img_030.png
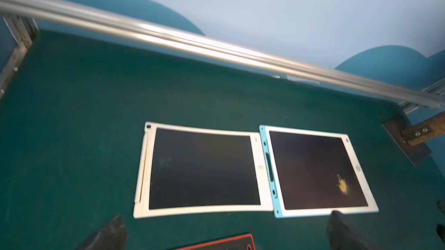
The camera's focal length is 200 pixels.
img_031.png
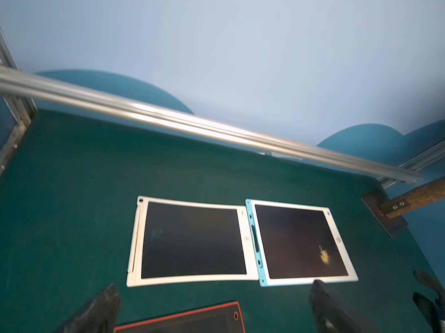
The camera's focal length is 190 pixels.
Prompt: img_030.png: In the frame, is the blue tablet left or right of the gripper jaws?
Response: Right

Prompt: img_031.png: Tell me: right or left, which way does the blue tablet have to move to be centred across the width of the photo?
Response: Left

